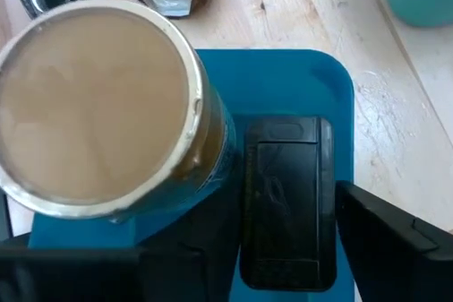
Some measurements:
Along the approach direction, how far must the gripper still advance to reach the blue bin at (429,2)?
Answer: Close to 82 mm.
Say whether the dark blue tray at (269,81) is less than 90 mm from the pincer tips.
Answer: Yes
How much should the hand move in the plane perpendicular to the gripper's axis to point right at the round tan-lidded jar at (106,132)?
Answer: Slide 49 mm left and 33 mm up.
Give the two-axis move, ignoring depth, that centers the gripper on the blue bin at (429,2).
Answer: Move 82 mm right and 72 mm up.
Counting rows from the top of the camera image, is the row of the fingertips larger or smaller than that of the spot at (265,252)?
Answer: The row number is smaller for the fingertips.
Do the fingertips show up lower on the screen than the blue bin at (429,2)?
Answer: Yes.
